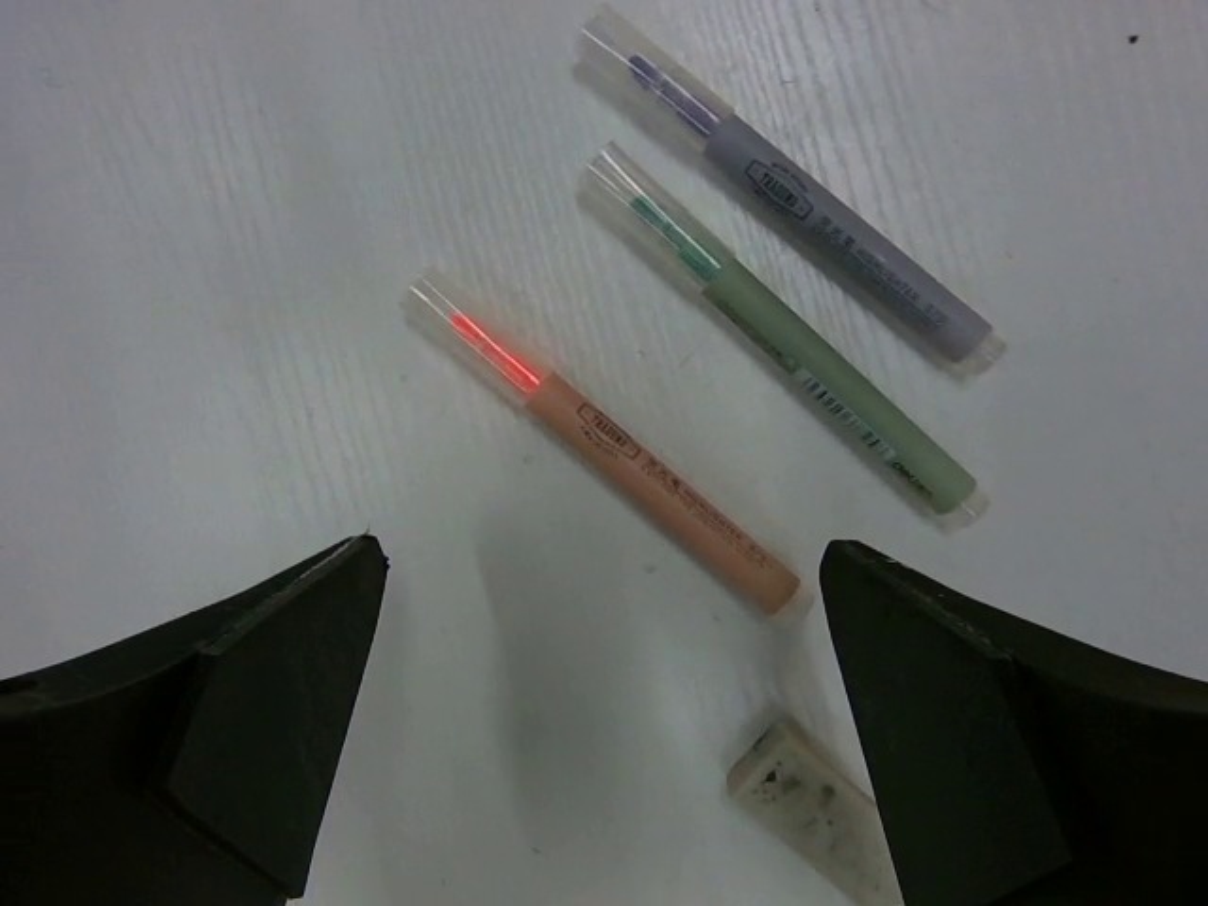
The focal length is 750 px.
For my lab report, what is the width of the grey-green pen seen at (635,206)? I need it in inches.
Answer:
~0.4 in
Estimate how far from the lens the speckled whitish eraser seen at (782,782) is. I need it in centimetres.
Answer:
~17.0 cm
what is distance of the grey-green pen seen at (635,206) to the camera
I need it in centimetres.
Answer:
~17.5 cm
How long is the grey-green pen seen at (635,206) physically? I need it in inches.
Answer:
~4.8 in
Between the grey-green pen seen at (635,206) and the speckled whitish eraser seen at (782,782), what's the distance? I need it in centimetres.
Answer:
~13.8 cm
